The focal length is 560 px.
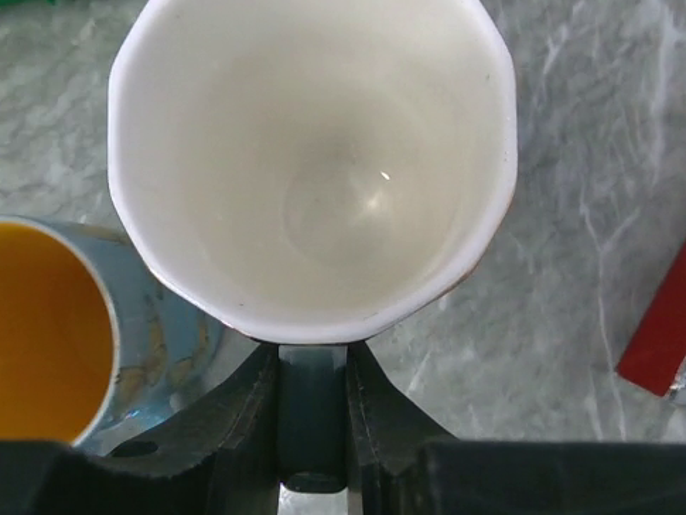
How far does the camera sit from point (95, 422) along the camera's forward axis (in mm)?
177

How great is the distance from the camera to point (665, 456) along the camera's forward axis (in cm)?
3.6

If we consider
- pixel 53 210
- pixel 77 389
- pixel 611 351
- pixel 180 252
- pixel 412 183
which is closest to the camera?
pixel 180 252

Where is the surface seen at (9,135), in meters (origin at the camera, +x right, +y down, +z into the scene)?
(-0.184, -0.067, 0.303)

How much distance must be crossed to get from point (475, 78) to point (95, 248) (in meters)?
0.14

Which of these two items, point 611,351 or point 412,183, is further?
point 611,351

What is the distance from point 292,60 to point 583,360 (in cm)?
21.9

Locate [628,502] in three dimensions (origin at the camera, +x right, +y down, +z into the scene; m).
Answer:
(0.017, 0.015, 0.032)

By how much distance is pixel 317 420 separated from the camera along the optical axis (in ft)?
0.28

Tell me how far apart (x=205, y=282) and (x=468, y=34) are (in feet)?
0.24

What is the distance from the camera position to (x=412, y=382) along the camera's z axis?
0.932 feet

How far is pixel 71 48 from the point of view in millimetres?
301

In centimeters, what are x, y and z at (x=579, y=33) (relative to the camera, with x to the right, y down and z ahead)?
(11.8, -11.1, 28.1)

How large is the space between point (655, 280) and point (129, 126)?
260 mm

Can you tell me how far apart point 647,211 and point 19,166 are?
33.1 centimetres

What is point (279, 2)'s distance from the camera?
12.3 cm

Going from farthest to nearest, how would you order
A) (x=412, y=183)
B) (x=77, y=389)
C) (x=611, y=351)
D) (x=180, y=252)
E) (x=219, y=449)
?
(x=611, y=351), (x=77, y=389), (x=412, y=183), (x=180, y=252), (x=219, y=449)

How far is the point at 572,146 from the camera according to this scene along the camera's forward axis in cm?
28.0

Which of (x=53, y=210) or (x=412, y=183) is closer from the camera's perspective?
(x=412, y=183)

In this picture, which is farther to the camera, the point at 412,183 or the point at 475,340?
the point at 475,340

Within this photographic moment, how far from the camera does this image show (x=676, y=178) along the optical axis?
27.6 cm

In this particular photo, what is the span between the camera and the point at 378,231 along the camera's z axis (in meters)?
0.15

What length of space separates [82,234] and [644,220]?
0.26 meters
